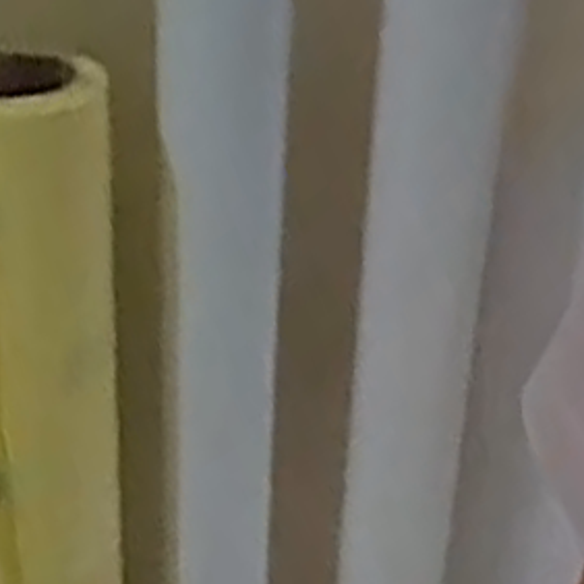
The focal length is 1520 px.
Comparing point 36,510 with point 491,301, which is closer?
point 36,510

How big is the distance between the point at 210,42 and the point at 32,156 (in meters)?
0.173

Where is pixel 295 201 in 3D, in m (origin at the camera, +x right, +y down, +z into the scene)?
(0.002, -0.066, 1.129)

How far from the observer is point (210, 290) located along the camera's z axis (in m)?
1.156

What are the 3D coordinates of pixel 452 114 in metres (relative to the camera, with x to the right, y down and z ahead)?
(0.111, -0.123, 1.086)

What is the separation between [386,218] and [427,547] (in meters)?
0.334

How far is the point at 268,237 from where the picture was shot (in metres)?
1.176

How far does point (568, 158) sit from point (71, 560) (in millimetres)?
495

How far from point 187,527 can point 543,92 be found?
42.3 centimetres

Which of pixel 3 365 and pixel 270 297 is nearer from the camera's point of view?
pixel 3 365

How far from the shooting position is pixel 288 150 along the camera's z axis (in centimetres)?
109.9

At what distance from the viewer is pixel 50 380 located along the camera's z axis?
1.043 meters

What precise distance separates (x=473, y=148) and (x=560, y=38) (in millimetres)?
107

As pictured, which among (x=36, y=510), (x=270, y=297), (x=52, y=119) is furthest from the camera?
(x=270, y=297)

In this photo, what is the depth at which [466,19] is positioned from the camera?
3.471 ft

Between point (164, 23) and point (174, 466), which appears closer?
point (164, 23)

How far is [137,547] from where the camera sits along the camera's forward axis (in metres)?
1.189

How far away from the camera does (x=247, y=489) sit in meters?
1.221

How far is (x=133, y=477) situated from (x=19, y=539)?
0.112 m

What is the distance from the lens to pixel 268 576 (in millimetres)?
1299

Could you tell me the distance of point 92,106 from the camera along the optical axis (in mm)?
987

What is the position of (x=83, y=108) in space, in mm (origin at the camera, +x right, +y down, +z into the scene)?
(-133, -117, 974)

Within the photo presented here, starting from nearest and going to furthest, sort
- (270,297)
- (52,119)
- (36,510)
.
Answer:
(52,119) → (36,510) → (270,297)
